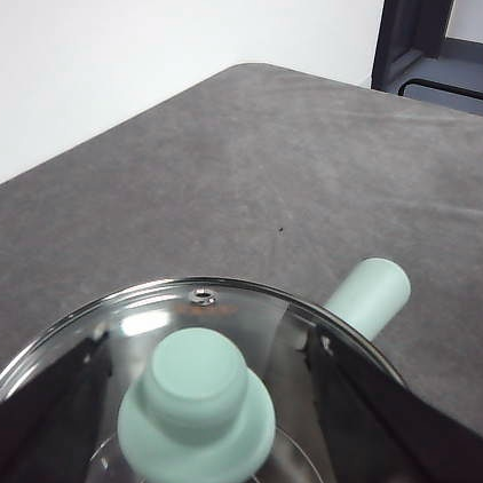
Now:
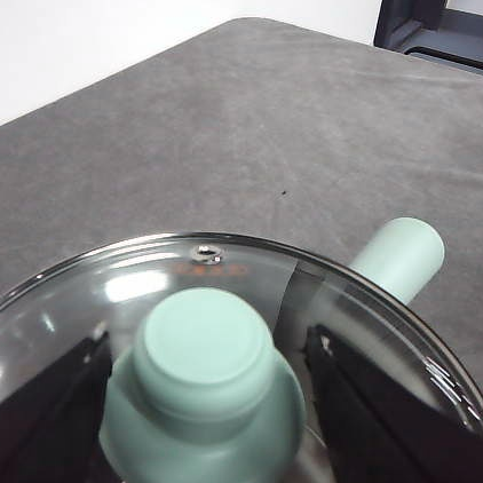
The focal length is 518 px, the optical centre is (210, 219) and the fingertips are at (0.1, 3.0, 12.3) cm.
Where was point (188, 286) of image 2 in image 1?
[186, 324]
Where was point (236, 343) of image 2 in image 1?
[219, 369]
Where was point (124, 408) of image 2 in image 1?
[138, 419]
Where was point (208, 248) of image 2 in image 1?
[204, 291]
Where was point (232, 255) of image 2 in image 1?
[224, 296]
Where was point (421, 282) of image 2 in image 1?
[390, 315]
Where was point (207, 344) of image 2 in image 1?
[197, 370]
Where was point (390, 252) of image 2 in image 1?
[361, 289]
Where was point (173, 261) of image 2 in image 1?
[175, 302]
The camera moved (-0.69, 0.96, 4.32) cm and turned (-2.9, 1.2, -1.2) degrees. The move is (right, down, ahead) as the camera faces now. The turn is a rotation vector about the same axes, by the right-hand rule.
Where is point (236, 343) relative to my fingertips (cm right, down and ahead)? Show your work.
In image 1: (219, 369)
Lens distortion: small
With the camera's turn undone = (219, 369) rotated by (2.9, -1.2, 1.2) degrees = (205, 341)
Disparity in x = 205 - 236 = -31 px
Pixels from centre = 205 - 210 = -5 px
Depth = (focal length * move right - pixels from centre * move ahead) / disparity = (518 * (-0.69) - (-5) * 4.32) / (-31) = (-357.42 - (-21.6)) / (-31) = -335.82 / (-31) = 10.8 cm
Right of the camera = (x - centre x) * depth / focal length = (236 - 210) * 10.8 / 518 = 0.5 cm
Down from the camera = (y - centre y) * depth / focal length = (343 - 219) * 10.8 / 518 = 2.6 cm
From the fingertips = (right, down, depth) - fingertips = (0.5, 2.6, 10.8) - (0.1, 3.0, 12.3) = (0.4, -0.4, -1.5) cm
Between the fingers? yes
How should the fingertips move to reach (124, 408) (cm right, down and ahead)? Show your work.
In image 1: (138, 419)
Lens distortion: small
With the camera's turn undone = (138, 419) rotated by (2.9, -1.2, 1.2) degrees = (124, 388)
Disparity in y = 388 - 408 = -20 px
Pixels from centre = 388 - 219 = 169 px
Depth = (focal length * move down - pixels from centre * move ahead) / disparity = (518 * 0.96 - 169 * 4.32) / (-20) = (497.28 - 730.08) / (-20) = -232.8 / (-20) = 11.6 cm
Right of the camera = (x - centre x) * depth / focal length = (124 - 210) * 11.6 / 518 = -1.9 cm
Down from the camera = (y - centre y) * depth / focal length = (408 - 219) * 11.6 / 518 = 4.2 cm
From the fingertips = (right, down, depth) - fingertips = (-1.9, 4.2, 11.6) - (0.1, 3.0, 12.3) = (-2.0, 1.2, -0.7) cm
Between the fingers? maybe
